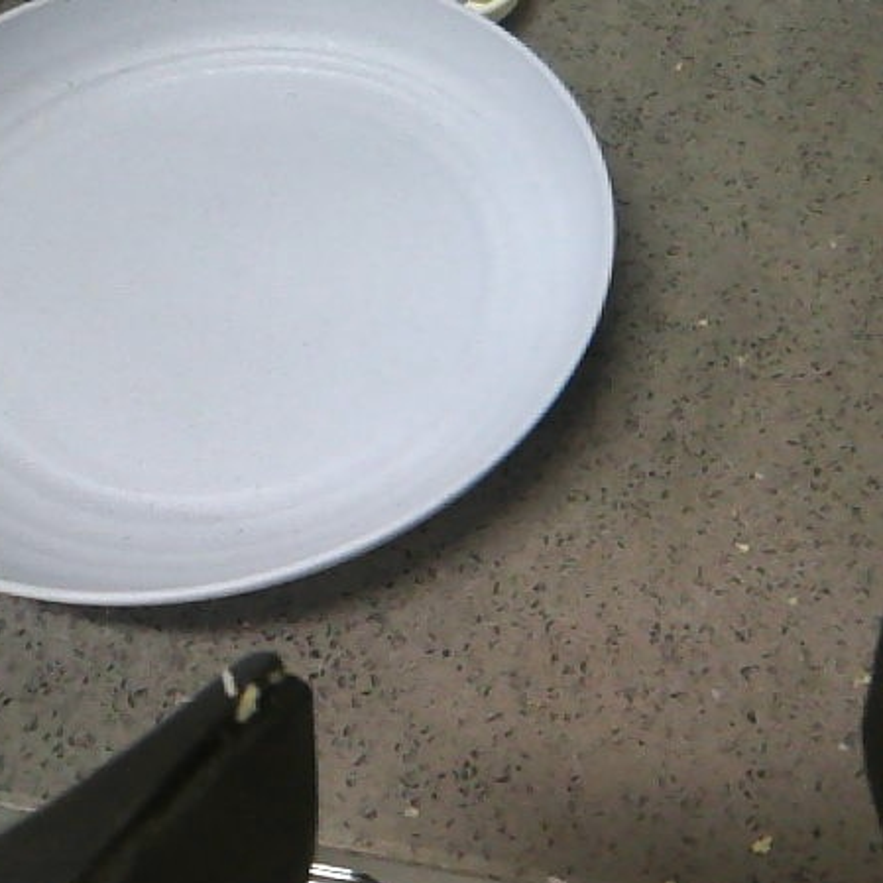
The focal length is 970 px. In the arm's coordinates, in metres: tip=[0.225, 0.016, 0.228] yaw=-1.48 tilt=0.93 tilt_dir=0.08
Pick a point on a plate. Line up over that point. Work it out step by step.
Plate: pixel (280, 254)
Going straight down, the gripper lands at: (583, 876)
Error right in the image ≈ -0.090 m
Error up in the image ≈ 0.177 m
Image right, in the arm's axes = (cos(yaw), sin(yaw)) = (cos(-1.48), sin(-1.48)) = (0.091, -0.996)
Image up, in the arm's axes = (-sin(yaw), cos(yaw)) = (0.996, 0.091)
Move = error right × image right + error up × image up = -0.090 × (0.091, -0.996) + 0.177 × (0.996, 0.091) = (0.168, 0.106) m
New position = tip + move = (0.225, 0.016) + (0.168, 0.106) = (0.393, 0.122) m
Length of the move = √(0.168² + 0.106²) = 0.199 m
Already lined up (within 0.02 m)? 0.199 ≥ 0.02, so no
